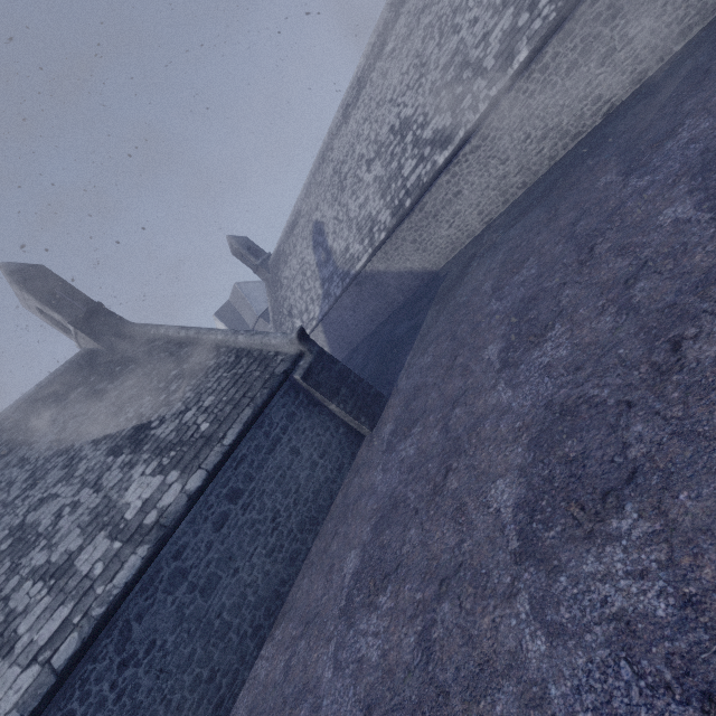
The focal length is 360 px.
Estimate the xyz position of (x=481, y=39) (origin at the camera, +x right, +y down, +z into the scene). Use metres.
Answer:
(4.02, -10.35, 11.64)

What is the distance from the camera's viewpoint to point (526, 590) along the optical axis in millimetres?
3359

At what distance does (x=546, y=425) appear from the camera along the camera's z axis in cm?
451

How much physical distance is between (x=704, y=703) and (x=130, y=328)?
50.9 ft

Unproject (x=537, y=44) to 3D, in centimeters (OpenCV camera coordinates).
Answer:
(501, -876, 999)

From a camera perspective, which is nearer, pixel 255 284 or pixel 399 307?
pixel 399 307

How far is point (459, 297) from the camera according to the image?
11164 mm

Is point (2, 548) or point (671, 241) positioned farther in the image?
point (2, 548)

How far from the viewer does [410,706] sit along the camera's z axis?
358cm

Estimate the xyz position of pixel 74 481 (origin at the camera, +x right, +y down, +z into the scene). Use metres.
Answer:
(-6.68, 2.91, 8.44)

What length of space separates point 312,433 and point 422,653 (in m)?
5.89

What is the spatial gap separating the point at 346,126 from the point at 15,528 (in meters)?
21.1

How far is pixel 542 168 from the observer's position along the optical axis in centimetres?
1216

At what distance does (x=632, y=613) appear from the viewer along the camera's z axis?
2.59 metres

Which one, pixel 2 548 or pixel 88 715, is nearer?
pixel 88 715

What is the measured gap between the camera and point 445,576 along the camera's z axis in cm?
429

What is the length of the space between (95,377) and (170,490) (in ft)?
20.9

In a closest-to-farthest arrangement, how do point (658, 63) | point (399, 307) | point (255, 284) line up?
point (658, 63)
point (399, 307)
point (255, 284)

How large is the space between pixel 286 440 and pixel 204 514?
237 cm

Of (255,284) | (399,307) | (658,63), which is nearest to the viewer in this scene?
(658,63)

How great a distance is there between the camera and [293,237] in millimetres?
25812

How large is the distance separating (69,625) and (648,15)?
1809 centimetres

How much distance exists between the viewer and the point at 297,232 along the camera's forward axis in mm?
25281
